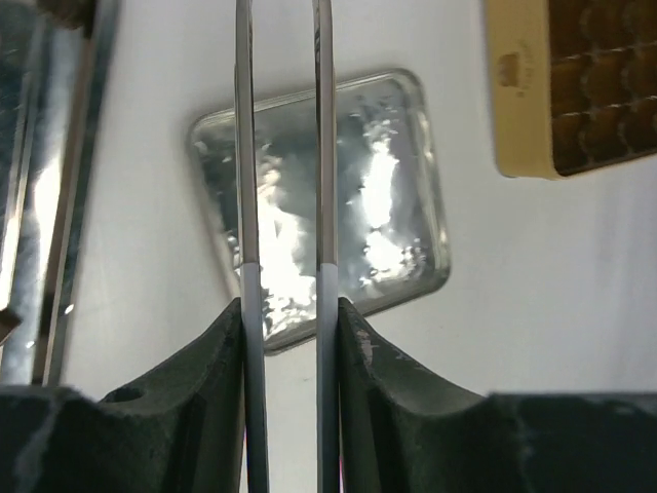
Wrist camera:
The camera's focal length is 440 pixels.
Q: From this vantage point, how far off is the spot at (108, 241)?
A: 289mm
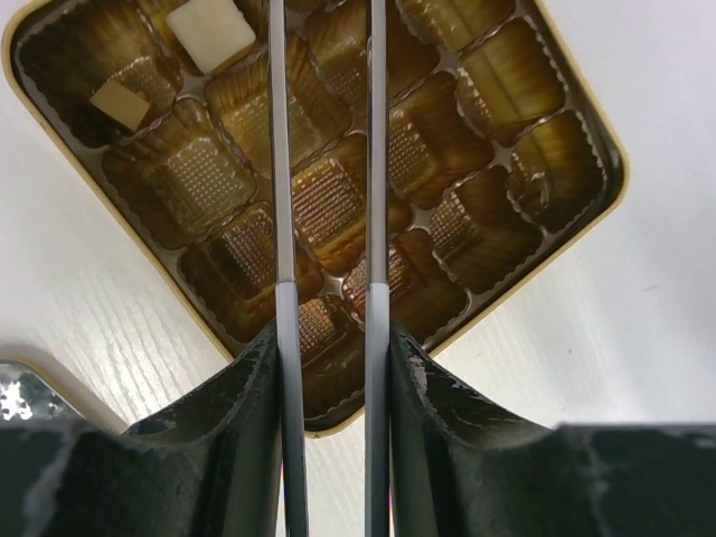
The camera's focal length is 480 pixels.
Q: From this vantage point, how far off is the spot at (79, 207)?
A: 208mm
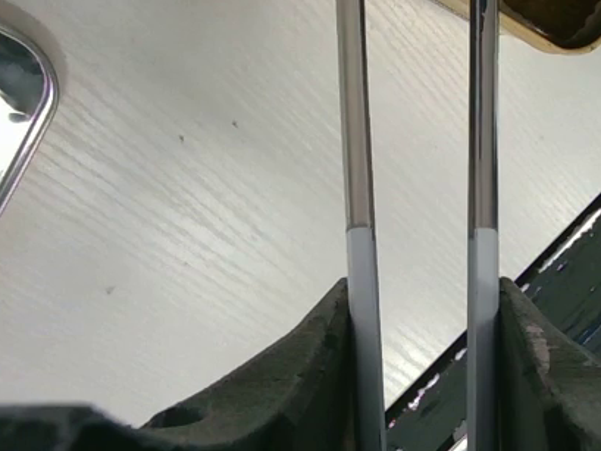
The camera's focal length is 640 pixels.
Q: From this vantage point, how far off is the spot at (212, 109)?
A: 255mm
